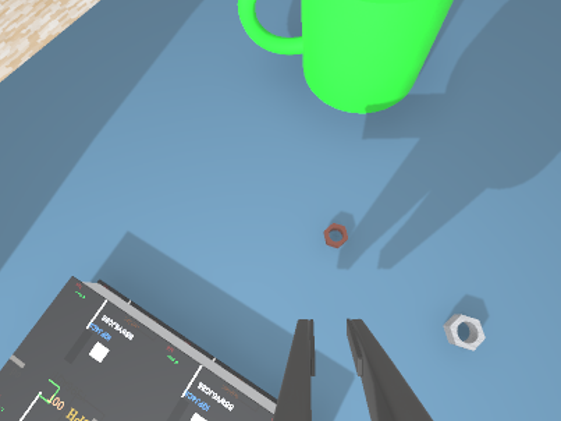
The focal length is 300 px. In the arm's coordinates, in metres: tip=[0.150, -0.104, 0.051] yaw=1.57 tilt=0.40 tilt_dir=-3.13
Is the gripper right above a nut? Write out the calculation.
Nut: pixel (338, 229)
Where the gripper would land: (326, 322)
Offset right in the picture ~ 0.008 m
Offset up in the picture ~ 0.053 m
Picture right, in the arm's axes = (cos(yaw), sin(yaw)) = (cos(1.57), sin(1.57)) = (0.001, 1.000)
Picture up, in the arm's axes = (-sin(yaw), cos(yaw)) = (-1.000, 0.001)
Move = offset right * picture right + offset up * picture up = 0.008 * (0.001, 1.000) + 0.053 * (-1.000, 0.001) = (-0.053, 0.008) m
Goal = tip + move = (0.150, -0.104) + (-0.053, 0.008) = (0.097, -0.096) m
Distance to move = sqrt((-0.053)**2 + 0.008**2) = 0.054 m
Lined up (within 0.02 m)? 0.054 >= 0.02, so no
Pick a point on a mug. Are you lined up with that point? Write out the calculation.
Mug: pixel (354, 29)
Where the gripper would land: (326, 322)
Offset right in the picture ~ 0.013 m
Offset up in the picture ~ 0.139 m
Picture right, in the arm's axes = (cos(yaw), sin(yaw)) = (cos(1.57), sin(1.57)) = (0.001, 1.000)
Picture up, in the arm's axes = (-sin(yaw), cos(yaw)) = (-1.000, 0.001)
Move = offset right * picture right + offset up * picture up = 0.013 * (0.001, 1.000) + 0.139 * (-1.000, 0.001) = (-0.139, 0.013) m
Goal = tip + move = (0.150, -0.104) + (-0.139, 0.013) = (0.011, -0.091) m
Distance to move = sqrt((-0.139)**2 + 0.013**2) = 0.140 m
Lined up (within 0.02 m)? 0.140 >= 0.02, so no
